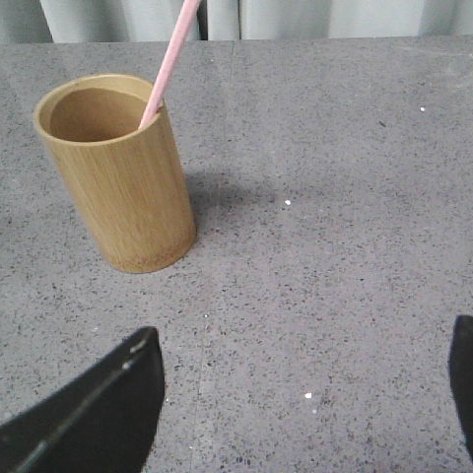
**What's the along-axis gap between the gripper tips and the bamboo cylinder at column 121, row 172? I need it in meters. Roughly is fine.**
0.20 m

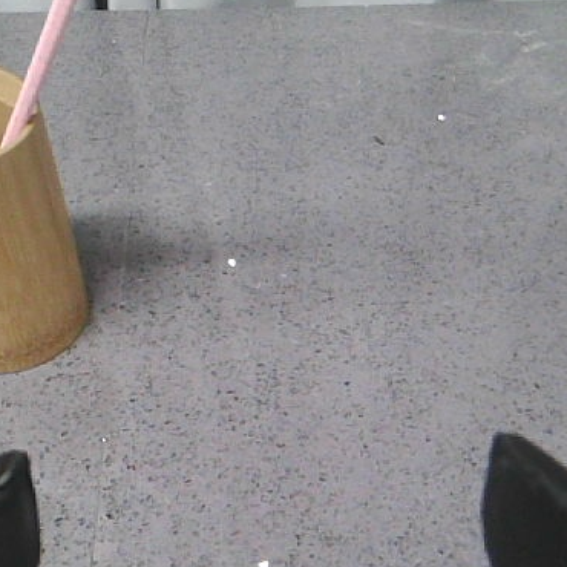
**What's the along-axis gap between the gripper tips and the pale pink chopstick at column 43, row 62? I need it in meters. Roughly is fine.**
0.20 m

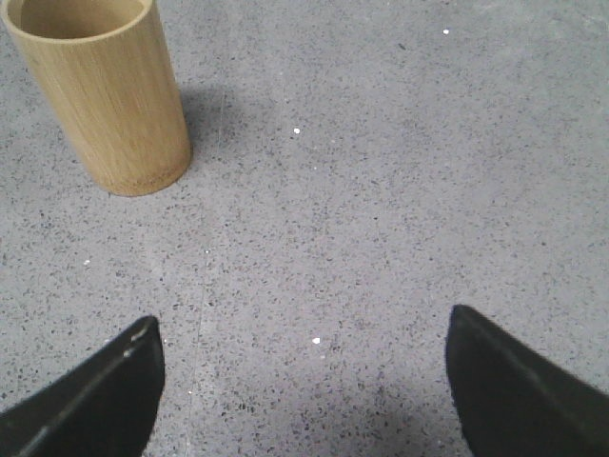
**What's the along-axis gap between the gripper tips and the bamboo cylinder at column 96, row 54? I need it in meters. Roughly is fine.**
0.15 m

